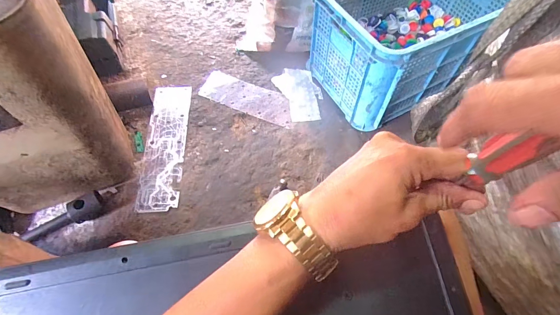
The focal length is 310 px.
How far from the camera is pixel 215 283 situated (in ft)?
0.735

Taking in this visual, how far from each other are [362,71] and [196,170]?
50.8 centimetres

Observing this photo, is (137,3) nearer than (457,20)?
No

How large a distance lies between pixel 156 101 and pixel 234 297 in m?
0.846

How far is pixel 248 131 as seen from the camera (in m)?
0.929

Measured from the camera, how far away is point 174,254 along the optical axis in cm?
28.4

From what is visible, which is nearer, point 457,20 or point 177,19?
point 457,20

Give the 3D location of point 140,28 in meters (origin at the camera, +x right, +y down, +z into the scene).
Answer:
(-0.484, -0.448, 1.070)

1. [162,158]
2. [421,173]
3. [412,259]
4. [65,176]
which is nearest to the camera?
[421,173]

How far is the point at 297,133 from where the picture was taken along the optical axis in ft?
3.042

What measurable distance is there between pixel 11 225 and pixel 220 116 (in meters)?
0.577

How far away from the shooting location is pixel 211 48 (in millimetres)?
1056

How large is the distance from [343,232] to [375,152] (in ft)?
0.210

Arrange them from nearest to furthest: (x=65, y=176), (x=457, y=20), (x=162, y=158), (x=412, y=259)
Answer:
(x=412, y=259) < (x=65, y=176) < (x=162, y=158) < (x=457, y=20)

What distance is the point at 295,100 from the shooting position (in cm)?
97.8

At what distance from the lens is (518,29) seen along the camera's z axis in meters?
0.468

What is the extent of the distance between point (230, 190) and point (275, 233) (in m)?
0.617

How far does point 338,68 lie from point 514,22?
0.448 metres

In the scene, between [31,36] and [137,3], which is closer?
[31,36]

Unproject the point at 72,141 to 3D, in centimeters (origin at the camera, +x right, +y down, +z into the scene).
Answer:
(-40.2, -3.2, 59.7)

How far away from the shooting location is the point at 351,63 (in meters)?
0.800

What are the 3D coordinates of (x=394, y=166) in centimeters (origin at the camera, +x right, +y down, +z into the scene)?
(7.9, 0.6, 21.2)

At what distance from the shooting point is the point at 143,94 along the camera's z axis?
3.044 feet
